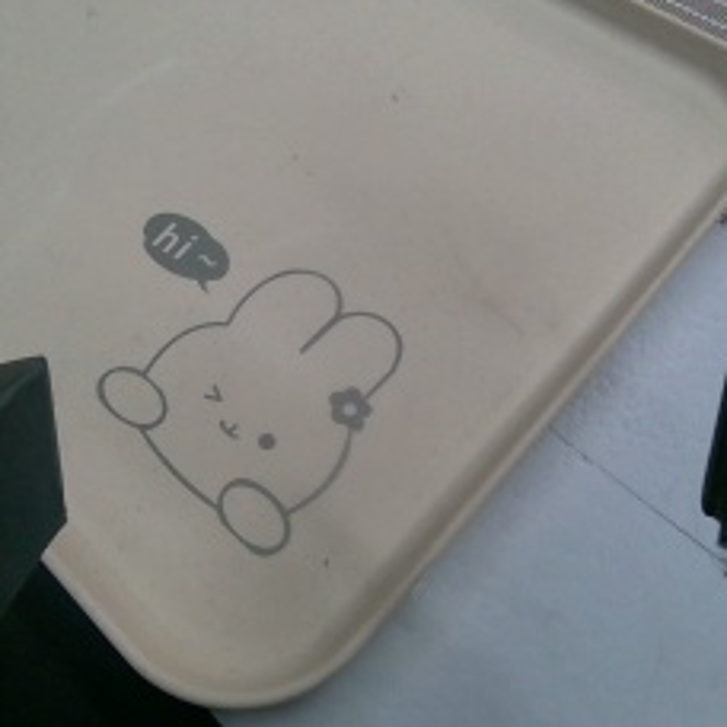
Based on the photo, is the small cartoon bear drawing too wide to grip with fingers that open to 9 centimeters? -> No.
If the camera stays put, does the small cartoon bear drawing need to go right or left to end up horizontally centred? -> Right.
In the camera image, is the beige tray at column 317, row 192 up or down from the small cartoon bear drawing? -> Up.
